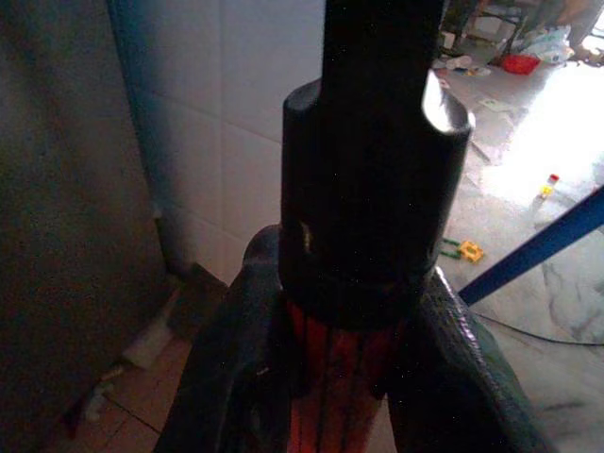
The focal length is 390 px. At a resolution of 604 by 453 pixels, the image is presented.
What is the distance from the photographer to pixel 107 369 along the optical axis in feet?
2.493

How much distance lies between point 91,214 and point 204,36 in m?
0.297

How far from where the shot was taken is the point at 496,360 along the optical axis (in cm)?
5.9

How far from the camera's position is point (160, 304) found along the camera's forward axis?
82.9cm

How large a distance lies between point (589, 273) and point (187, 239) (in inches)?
45.63

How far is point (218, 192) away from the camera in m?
0.689

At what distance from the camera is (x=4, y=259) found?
1.515 feet

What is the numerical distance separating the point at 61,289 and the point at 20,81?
299mm

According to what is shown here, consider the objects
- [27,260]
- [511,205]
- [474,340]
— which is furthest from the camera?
[511,205]

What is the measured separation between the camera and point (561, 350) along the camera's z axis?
0.936m

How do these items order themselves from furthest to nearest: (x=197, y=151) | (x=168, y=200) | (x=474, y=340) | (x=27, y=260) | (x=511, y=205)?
(x=511, y=205) > (x=168, y=200) > (x=197, y=151) > (x=27, y=260) > (x=474, y=340)

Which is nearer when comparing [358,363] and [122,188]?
[358,363]

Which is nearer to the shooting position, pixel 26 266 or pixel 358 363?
pixel 358 363

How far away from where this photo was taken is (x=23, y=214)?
46.0 centimetres

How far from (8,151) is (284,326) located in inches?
19.04

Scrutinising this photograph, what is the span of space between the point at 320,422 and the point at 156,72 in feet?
2.059

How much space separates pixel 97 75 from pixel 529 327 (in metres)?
1.064

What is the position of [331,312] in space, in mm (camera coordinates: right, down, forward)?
(4, 14, 61)

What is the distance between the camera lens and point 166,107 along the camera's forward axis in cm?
62.7

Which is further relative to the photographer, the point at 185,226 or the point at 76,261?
the point at 185,226

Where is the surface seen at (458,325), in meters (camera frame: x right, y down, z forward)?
(0.025, 0.016, 0.062)

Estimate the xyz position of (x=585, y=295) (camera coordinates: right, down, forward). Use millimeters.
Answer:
(789, 194, 1079)

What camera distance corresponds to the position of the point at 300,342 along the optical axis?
0.068 m
